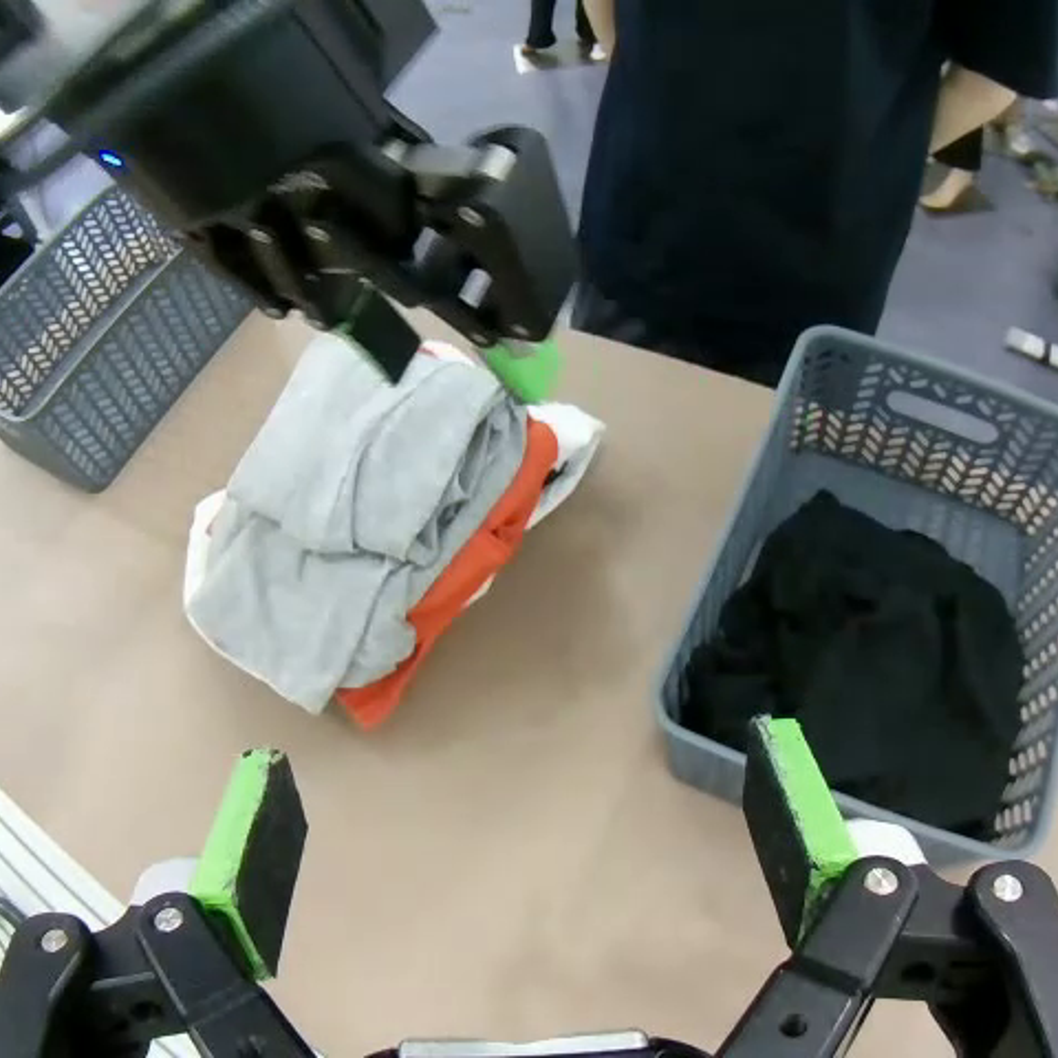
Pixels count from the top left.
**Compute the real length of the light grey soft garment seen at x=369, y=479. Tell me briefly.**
Looks like 24.2 cm.

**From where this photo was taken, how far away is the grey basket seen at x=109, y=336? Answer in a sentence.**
Its depth is about 60.1 cm.

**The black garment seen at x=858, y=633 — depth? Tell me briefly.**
Somewhere near 46.4 cm.

